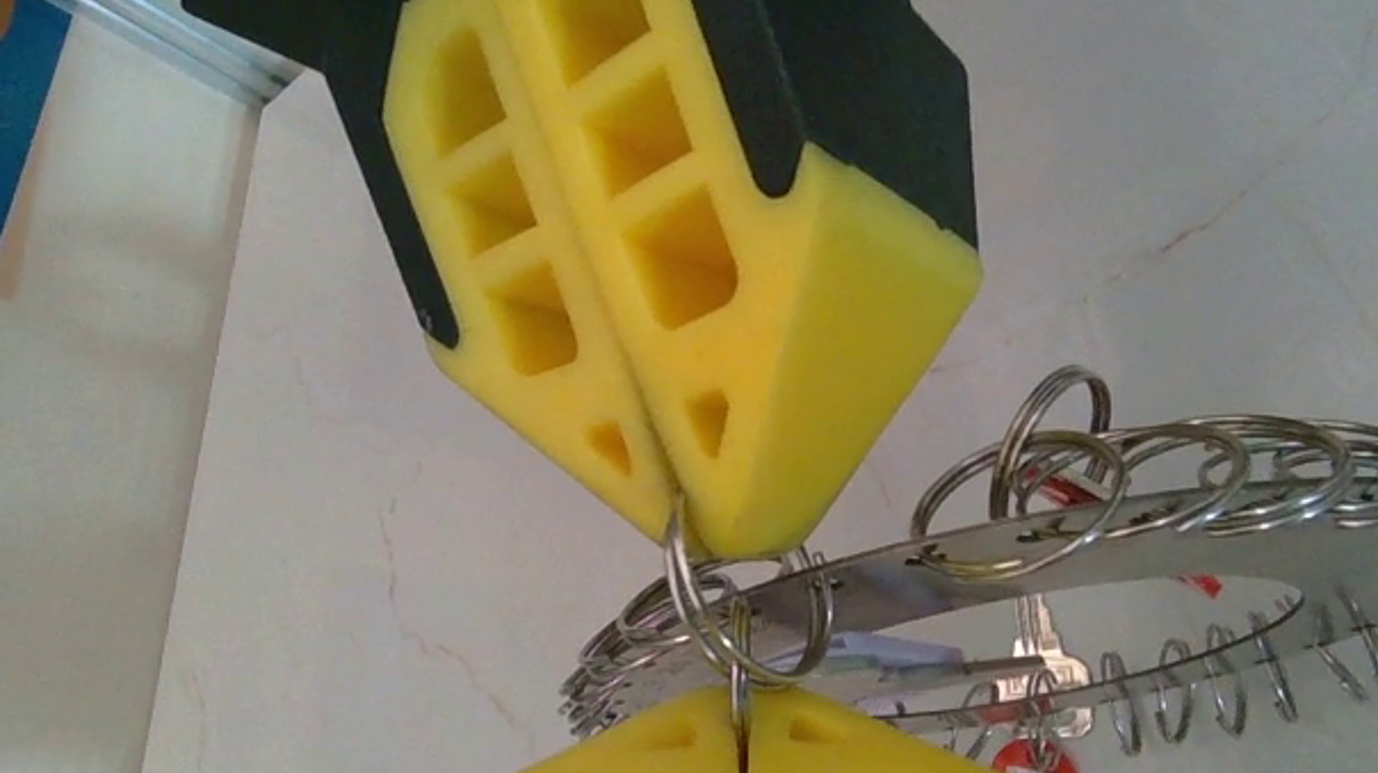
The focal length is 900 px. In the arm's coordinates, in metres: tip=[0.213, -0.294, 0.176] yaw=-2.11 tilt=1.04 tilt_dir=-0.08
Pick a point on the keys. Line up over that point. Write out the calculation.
Keys: at (1071, 721)
Where the gripper would land: (1160, 771)
Gap right in the picture: about -0.019 m
Gap up in the picture: about 0.012 m
Picture right, in the arm's axes = (cos(yaw), sin(yaw)) = (cos(-2.11), sin(-2.11)) = (-0.513, -0.858)
Picture up, in the arm's axes = (-sin(yaw), cos(yaw)) = (0.858, -0.513)
Move = gap right * picture right + gap up * picture up = -0.019 * (-0.513, -0.858) + 0.012 * (0.858, -0.513) = (0.020, 0.010) m
Goal = tip + move = (0.213, -0.294) + (0.020, 0.010) = (0.233, -0.284) m
Distance to move = sqrt(0.020^2 + 0.010^2) = 0.022 m
Lined up before moving (within 0.02 m)? 0.022 >= 0.02, so no
